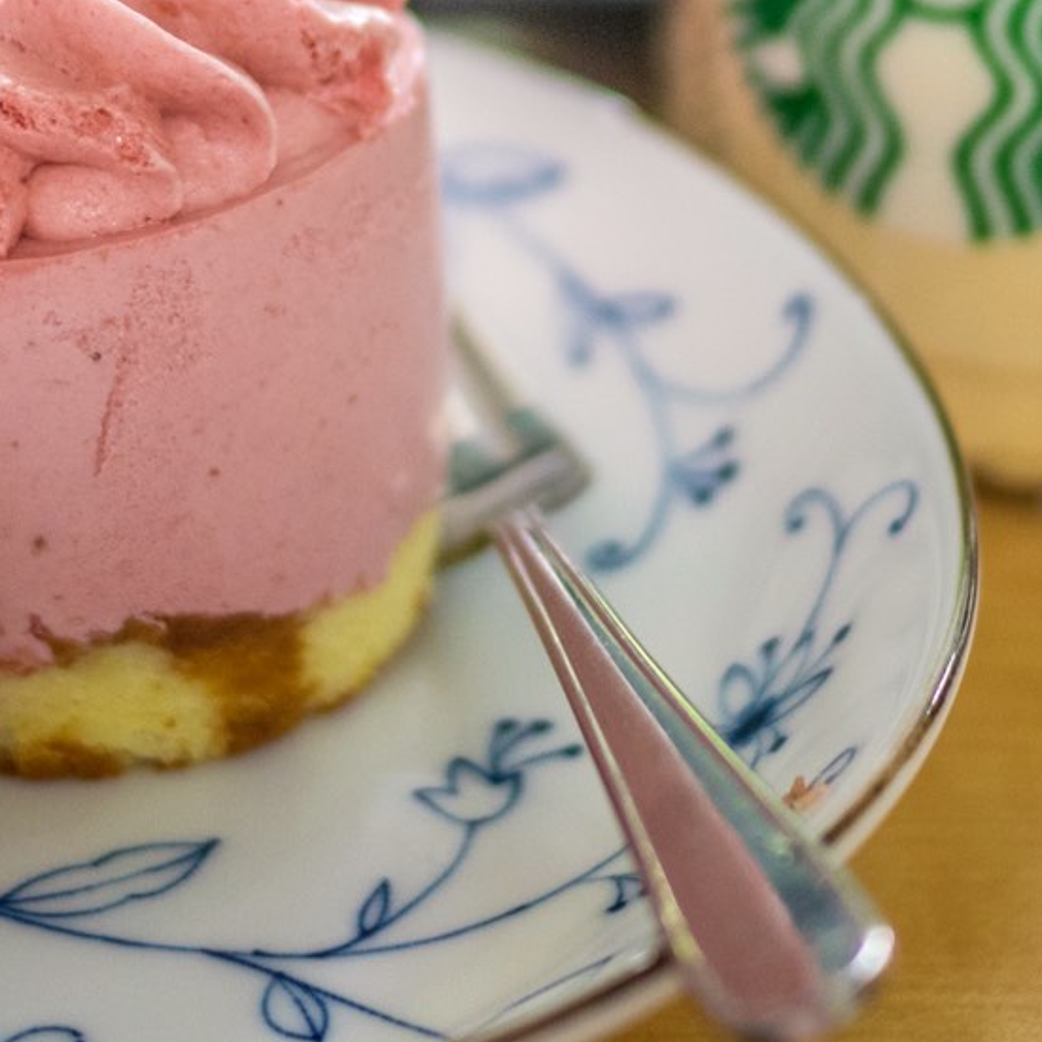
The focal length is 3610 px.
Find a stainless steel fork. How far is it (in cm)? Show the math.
Position in the image: (666, 751)
Edge pixels: (454, 320), (821, 1035)
Span in pixels = sqrt((821 - 454)^2 + (1035 - 320)^2) = 804 px
Physical span ≈ 5.6 cm
Depth = focal length * physical span / span in pixels = 3610 * 5.6 / 804 = 25.1 cm
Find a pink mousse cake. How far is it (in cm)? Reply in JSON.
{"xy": [190, 288], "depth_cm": 28.0}
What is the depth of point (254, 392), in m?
0.29
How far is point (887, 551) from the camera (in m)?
0.29
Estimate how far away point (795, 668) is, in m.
0.29
